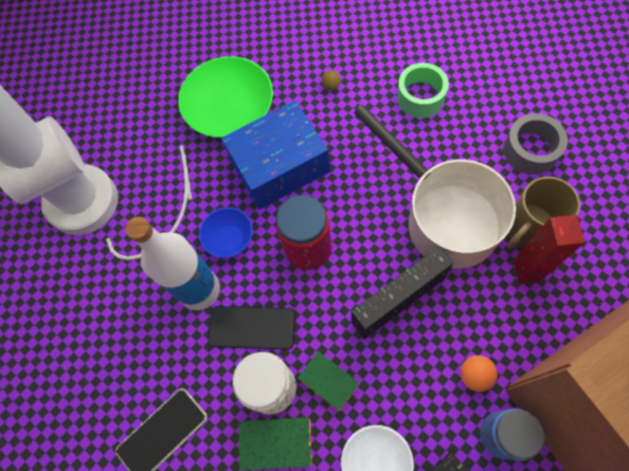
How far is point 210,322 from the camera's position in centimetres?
95.7

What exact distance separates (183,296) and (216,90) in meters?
0.470

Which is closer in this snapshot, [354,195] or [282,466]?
[282,466]

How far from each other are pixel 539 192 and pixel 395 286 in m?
0.316

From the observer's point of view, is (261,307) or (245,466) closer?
(245,466)

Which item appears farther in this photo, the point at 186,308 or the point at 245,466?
the point at 186,308

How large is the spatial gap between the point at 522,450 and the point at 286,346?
1.304ft

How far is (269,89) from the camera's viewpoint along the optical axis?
1089 millimetres

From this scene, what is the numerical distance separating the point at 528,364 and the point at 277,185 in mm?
530

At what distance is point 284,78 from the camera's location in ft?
3.739

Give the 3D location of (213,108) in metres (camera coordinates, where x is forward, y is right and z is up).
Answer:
(1.120, -0.207, 0.260)

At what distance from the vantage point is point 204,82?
3.694 ft

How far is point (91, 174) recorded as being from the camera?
1.048 metres

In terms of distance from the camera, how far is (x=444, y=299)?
0.951 m

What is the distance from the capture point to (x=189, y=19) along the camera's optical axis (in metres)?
1.213

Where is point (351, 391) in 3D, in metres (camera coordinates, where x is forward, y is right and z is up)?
(0.879, 0.059, -0.252)

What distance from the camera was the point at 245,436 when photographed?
861 mm
